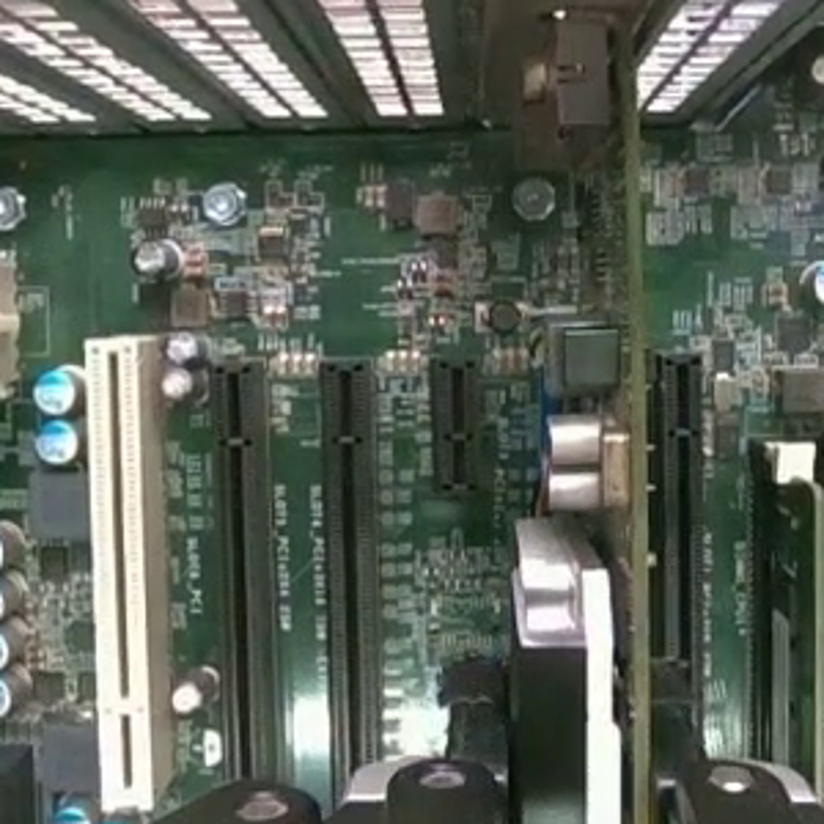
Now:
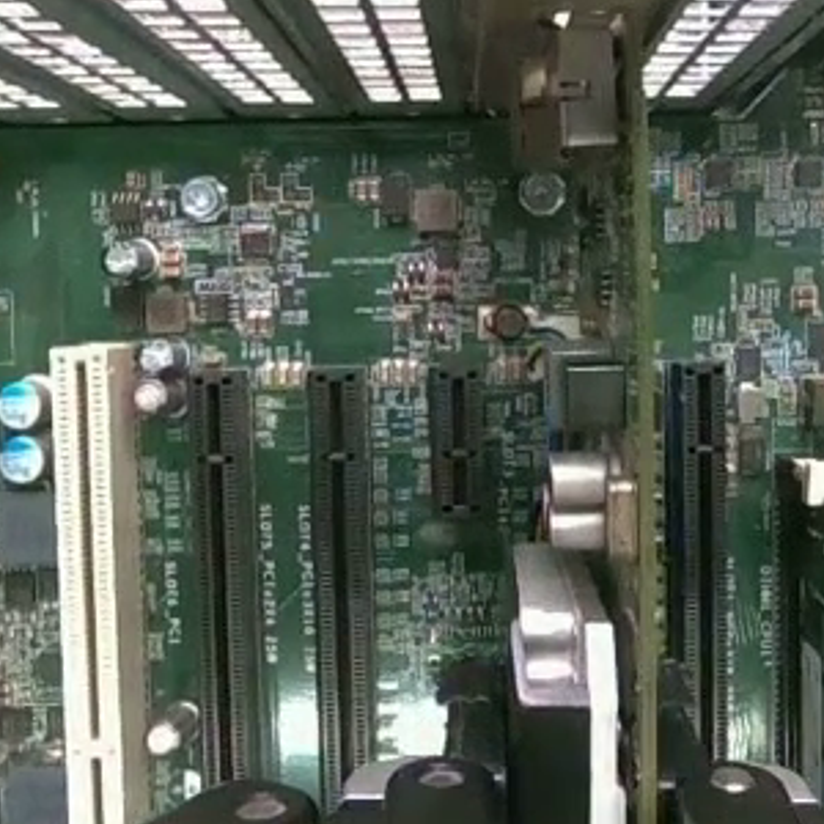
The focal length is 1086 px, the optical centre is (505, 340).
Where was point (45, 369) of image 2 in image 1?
[79, 359]
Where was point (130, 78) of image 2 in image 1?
[164, 94]
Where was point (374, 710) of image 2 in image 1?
[380, 672]
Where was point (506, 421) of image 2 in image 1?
[502, 408]
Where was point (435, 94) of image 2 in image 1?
[438, 109]
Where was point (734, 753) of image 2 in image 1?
[712, 716]
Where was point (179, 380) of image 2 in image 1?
[202, 369]
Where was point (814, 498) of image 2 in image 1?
[782, 477]
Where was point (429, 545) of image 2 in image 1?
[431, 521]
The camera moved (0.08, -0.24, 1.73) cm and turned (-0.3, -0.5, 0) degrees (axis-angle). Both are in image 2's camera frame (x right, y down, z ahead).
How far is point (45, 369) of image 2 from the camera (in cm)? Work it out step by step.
Same point in image 1: (79, 359)
Lens distortion: small
Without the rotation = (79, 359) rotated by (0.3, 0.5, 0) degrees = (90, 353)
Disparity in x = 90 - 45 = 45 px
Pixels from centre = 90 - 505 = -415 px
Depth = (focal length * move right - pixels from centre * move ahead) / disparity = (1086 * 0.08 - (-415) * 1.73) / 45 = (86.88 - (-717.95)) / 45 = 804.83 / 45 = 17.9 cm
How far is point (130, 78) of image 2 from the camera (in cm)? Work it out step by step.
Same point in image 1: (164, 94)
Lens distortion: small
Without the rotation = (164, 94) rotated by (0.3, 0.5, 0) degrees = (174, 89)
Disparity in x = 174 - 130 = 44 px
Pixels from centre = 174 - 505 = -331 px
Depth = (focal length * move right - pixels from centre * move ahead) / disparity = (1086 * 0.08 - (-331) * 1.73) / 44 = (86.88 - (-572.63)) / 44 = 659.51 / 44 = 15.0 cm
